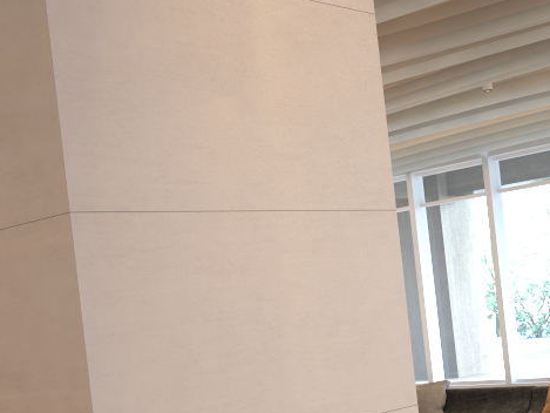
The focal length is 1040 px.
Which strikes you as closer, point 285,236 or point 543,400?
point 285,236

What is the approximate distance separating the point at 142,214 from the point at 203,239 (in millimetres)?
204

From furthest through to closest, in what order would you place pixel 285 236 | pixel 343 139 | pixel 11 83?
pixel 343 139 → pixel 285 236 → pixel 11 83

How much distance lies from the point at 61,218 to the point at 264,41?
2.86 feet

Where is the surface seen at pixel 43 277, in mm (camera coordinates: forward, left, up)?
(2502, 553, -171)

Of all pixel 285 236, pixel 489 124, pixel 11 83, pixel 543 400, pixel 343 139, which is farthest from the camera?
pixel 489 124

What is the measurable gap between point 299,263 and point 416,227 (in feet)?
43.3

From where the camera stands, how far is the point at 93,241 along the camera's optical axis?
2.46 meters

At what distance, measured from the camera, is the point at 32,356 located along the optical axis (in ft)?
8.35

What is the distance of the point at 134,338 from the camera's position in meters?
2.50

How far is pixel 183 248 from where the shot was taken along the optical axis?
105 inches

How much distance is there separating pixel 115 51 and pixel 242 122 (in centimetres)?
44

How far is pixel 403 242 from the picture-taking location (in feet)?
53.9

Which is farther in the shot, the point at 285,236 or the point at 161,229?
the point at 285,236

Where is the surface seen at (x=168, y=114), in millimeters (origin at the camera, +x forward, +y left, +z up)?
(2696, 270, 230)

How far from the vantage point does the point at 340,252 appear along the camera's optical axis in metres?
3.10

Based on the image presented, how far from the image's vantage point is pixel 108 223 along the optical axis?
2.50 m

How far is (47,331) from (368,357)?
3.46ft

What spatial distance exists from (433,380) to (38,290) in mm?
13801

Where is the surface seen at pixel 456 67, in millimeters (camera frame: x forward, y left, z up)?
(9806, -1685, 1275)

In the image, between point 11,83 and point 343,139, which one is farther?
point 343,139

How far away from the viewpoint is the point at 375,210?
3255 millimetres

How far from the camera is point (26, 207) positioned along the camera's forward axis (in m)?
2.55
